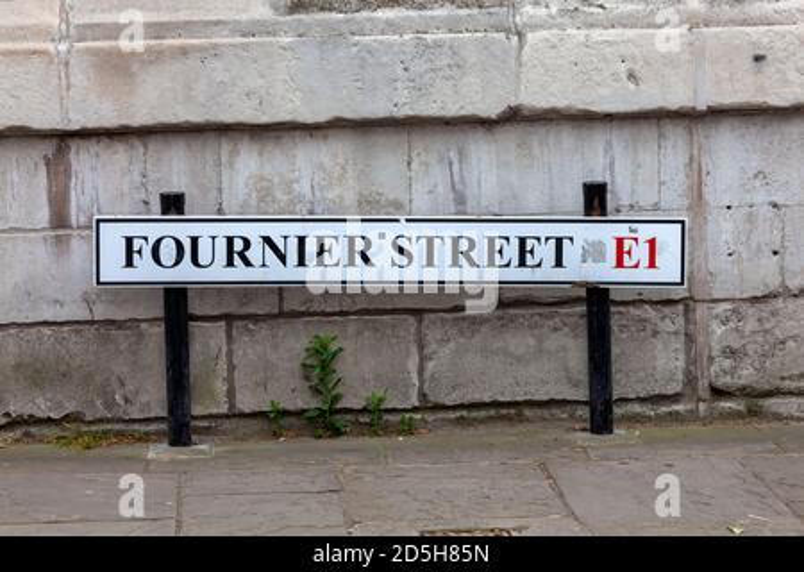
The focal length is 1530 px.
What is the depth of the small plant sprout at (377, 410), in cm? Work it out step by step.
Edges: (378, 391), (372, 433)
True size: about 20.8 cm
Size in the image = sqrt((378 - 372)^2 + (433 - 391)^2) = 42 px
Distance from the camera = focal length * true size / size in the image = 1530 * 20.8 / 42 = 757.7 cm
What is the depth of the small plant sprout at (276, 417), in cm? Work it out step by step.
Edges: (275, 400), (276, 438)
True size: about 18.8 cm
Size in the image = sqrt((276 - 275)^2 + (438 - 400)^2) = 38 px
Distance from the camera = focal length * true size / size in the image = 1530 * 18.8 / 38 = 756.9 cm
